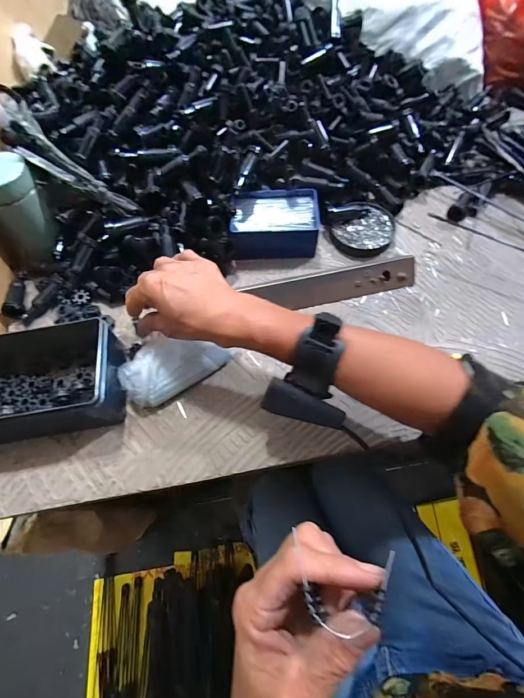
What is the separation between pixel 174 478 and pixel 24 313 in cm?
27.8

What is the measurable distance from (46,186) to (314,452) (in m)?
0.444

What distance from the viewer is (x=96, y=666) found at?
873mm

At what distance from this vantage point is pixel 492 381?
0.232 metres

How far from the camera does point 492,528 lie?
0.727 ft

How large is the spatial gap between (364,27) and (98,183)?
1.488 feet

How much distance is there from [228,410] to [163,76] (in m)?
0.428

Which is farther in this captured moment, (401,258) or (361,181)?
(361,181)

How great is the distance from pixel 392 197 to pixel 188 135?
283 mm

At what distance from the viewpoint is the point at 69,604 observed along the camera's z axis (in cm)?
93.7

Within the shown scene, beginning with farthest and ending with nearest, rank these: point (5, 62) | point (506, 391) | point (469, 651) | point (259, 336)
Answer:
point (5, 62)
point (469, 651)
point (259, 336)
point (506, 391)

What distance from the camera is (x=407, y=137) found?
485mm

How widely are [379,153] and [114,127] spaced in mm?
355

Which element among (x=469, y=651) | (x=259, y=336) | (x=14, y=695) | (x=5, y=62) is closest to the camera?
(x=259, y=336)

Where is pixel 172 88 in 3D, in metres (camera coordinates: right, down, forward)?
(-0.114, -0.332, 0.432)

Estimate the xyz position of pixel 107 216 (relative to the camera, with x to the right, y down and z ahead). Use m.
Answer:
(-0.193, -0.165, 0.421)

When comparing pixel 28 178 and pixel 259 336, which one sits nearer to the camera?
pixel 259 336

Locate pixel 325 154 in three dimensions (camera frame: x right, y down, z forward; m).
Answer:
(0.086, -0.263, 0.458)

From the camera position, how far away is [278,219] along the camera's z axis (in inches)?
17.52

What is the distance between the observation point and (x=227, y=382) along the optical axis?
369 mm

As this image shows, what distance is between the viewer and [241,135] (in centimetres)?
43.8

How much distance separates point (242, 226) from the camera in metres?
0.442

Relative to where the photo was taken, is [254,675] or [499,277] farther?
[499,277]
